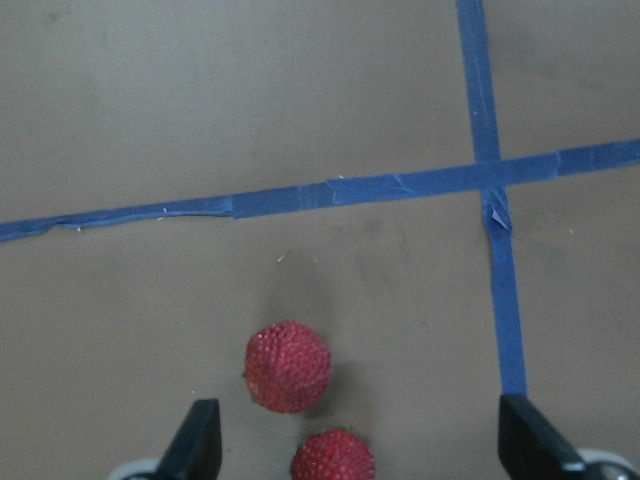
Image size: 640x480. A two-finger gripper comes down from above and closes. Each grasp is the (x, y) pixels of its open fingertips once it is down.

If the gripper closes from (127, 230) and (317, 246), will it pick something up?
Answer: No

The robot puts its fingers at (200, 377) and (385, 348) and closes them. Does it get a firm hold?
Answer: Yes

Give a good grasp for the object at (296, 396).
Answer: [[222, 340], [359, 374]]

